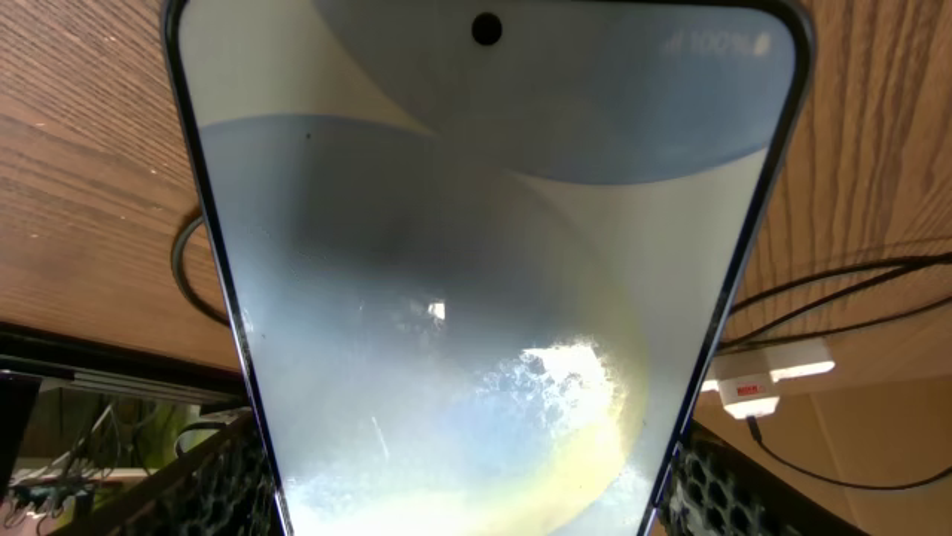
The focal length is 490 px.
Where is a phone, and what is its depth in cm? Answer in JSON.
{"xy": [484, 164], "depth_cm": 6.5}
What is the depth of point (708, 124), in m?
0.062
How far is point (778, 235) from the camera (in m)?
0.258
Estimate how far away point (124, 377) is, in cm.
35.5
